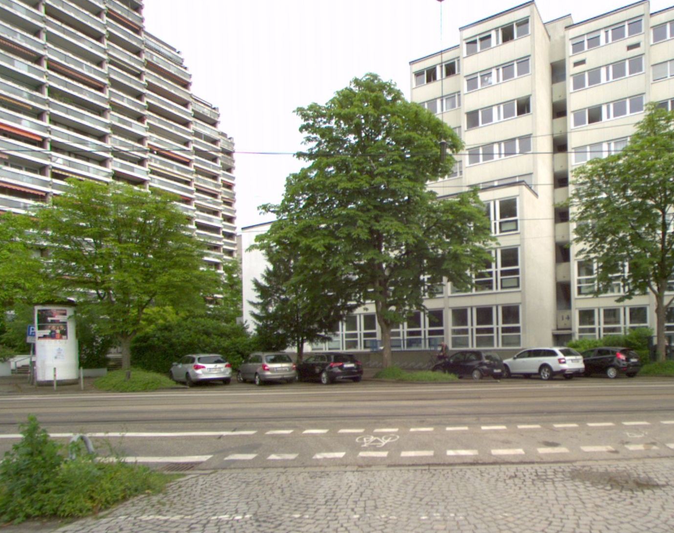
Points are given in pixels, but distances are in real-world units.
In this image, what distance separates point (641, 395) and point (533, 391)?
366cm

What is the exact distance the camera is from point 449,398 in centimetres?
1323

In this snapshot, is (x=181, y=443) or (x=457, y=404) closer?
(x=181, y=443)

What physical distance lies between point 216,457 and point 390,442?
9.75 feet

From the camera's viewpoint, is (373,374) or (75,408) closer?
(75,408)

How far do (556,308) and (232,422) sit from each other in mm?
28381

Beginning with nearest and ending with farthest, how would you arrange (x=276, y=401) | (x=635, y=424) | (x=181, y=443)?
(x=635, y=424) → (x=181, y=443) → (x=276, y=401)

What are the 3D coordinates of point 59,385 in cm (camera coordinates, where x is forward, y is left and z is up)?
(2468, 1285, -595)

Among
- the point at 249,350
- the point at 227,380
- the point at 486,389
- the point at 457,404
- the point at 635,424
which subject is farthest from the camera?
the point at 249,350

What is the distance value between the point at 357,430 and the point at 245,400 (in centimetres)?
756

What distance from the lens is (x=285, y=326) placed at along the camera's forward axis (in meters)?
28.7

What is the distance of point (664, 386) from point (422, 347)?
1814 centimetres

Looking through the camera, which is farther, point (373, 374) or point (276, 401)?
point (373, 374)

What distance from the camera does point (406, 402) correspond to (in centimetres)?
1298

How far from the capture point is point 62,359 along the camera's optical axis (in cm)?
2498

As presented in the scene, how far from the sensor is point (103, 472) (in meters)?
5.76

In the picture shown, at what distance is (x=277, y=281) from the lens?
88.7 ft

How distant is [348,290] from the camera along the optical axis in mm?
24566

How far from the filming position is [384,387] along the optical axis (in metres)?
18.3

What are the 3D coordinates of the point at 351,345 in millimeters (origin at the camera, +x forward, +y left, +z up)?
(36226, -1305, -6256)

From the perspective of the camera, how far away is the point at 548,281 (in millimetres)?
30707

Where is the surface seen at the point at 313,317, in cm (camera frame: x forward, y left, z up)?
(2599, 112, -283)

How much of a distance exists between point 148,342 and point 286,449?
77.3 ft
